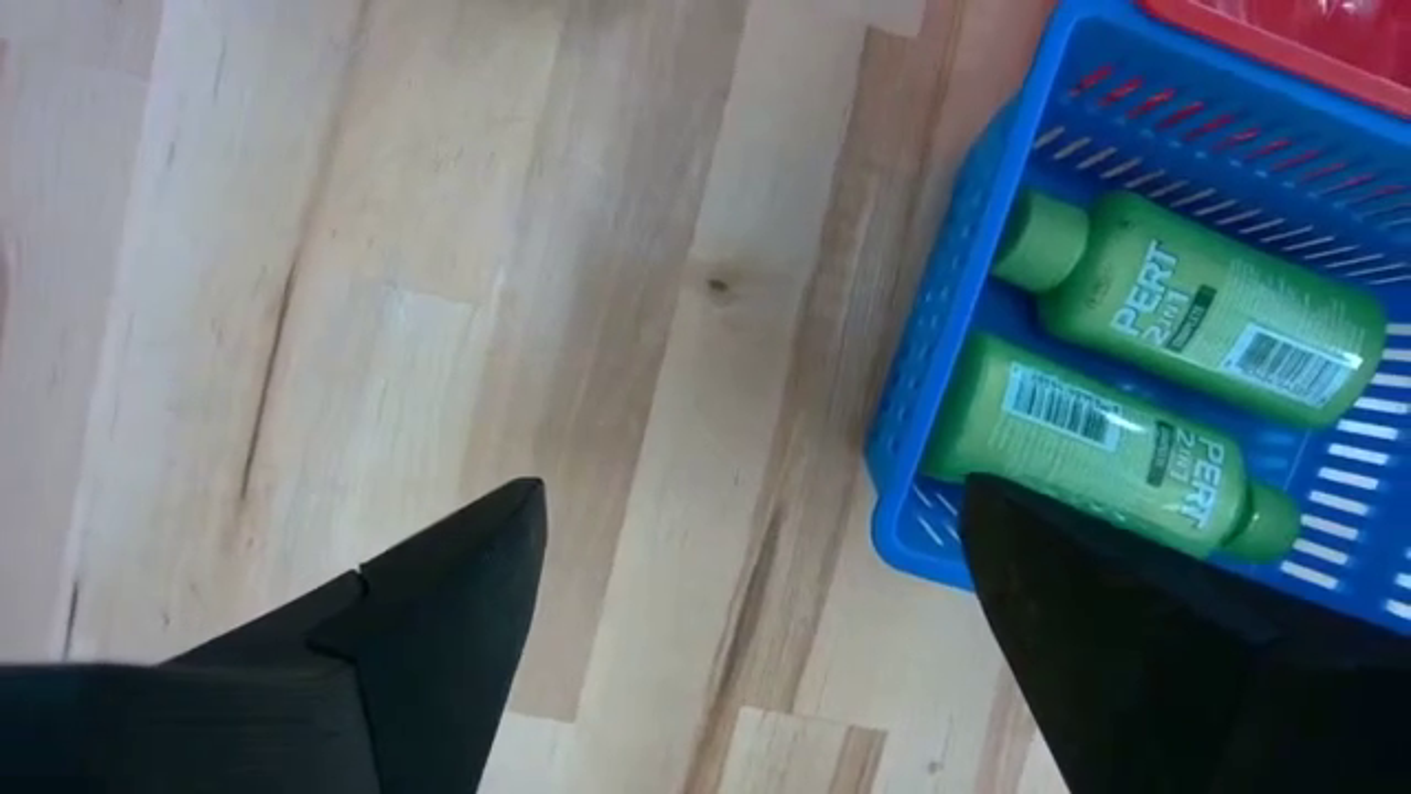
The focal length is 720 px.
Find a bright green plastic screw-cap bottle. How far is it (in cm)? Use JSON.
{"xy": [1158, 294], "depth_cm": 16.7}
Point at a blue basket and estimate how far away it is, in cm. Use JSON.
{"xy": [1143, 113], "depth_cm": 15.2}
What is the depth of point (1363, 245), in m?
0.174
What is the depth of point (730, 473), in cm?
19.0
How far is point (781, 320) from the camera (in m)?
0.187
